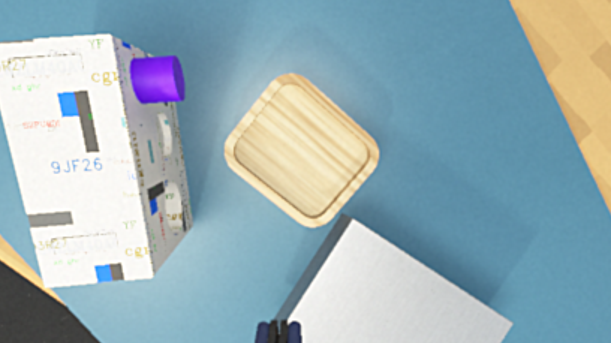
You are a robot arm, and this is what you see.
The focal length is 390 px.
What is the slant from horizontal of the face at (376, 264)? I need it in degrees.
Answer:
8
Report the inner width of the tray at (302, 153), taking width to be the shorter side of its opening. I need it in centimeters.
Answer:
6.4
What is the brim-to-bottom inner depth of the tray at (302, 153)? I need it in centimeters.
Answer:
1.0
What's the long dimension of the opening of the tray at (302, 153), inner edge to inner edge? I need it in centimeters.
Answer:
7.7
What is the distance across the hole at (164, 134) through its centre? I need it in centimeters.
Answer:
2.8
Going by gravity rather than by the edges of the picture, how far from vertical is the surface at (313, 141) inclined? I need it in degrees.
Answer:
90
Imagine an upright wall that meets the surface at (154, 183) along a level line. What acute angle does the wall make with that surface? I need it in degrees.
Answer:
0
